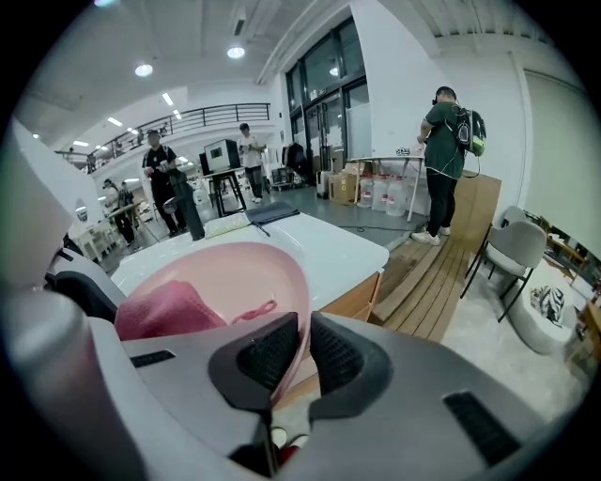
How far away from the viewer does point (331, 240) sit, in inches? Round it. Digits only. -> 11
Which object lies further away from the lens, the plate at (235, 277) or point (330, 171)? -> point (330, 171)
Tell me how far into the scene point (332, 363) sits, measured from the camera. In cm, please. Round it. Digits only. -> 7
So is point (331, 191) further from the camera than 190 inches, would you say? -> nope
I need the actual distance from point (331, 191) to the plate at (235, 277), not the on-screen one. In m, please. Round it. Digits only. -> 2.47
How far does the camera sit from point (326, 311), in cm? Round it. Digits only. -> 17
